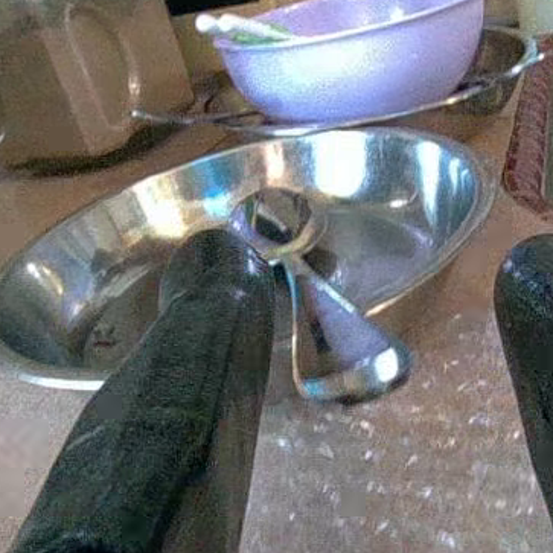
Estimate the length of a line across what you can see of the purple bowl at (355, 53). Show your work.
Physical size ≈ 12.6 cm
Endpoints: (230, 77), (482, 30)
Size in pixels = √((482 − 230)² + (77 − 30)²) = 256 px
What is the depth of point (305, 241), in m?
0.217
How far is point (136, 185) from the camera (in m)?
0.247
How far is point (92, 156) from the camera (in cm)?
36.8
